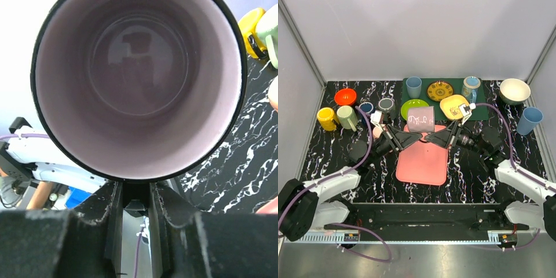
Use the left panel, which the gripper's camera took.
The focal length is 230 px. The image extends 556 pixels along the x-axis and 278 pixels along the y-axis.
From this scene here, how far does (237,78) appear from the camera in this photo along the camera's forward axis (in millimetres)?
90

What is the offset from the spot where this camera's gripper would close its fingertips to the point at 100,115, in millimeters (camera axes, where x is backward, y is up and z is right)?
(18, 35, -20)

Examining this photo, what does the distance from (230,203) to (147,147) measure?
369 mm

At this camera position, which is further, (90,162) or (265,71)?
(265,71)

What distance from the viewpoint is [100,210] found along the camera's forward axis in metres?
0.078

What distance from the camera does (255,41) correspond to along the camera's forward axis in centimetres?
53.1

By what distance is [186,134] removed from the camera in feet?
0.380

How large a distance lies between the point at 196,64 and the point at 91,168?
0.247 feet

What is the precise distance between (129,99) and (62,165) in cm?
39.5

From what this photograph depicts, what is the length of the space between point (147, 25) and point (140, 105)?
4.4cm

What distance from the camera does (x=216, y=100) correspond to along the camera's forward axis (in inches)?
4.14

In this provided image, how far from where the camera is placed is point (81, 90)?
4.75 inches

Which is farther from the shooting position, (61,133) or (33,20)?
(33,20)

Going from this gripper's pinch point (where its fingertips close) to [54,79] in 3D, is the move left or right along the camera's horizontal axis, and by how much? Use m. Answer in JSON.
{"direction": "left", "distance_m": 0.035}

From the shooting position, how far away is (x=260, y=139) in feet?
1.460

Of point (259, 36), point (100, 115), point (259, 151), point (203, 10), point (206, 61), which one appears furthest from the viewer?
point (259, 36)

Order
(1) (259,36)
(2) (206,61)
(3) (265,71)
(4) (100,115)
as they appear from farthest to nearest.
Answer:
(3) (265,71), (1) (259,36), (4) (100,115), (2) (206,61)

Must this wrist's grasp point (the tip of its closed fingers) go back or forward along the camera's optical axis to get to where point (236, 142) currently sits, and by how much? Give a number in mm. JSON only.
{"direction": "forward", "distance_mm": 349}

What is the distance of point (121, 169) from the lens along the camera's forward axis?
10.8 centimetres

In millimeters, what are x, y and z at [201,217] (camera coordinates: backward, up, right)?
(-33, -12, 9)

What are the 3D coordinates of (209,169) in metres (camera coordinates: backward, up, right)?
(-0.527, -0.071, 0.164)

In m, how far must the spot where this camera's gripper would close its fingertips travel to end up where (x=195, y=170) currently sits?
0.444

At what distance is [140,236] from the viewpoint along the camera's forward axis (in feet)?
1.909

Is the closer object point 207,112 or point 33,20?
point 207,112

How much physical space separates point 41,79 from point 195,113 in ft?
0.243

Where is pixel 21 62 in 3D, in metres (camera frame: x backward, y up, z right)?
(-0.662, 0.223, -0.346)

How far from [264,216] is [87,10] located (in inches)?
3.77
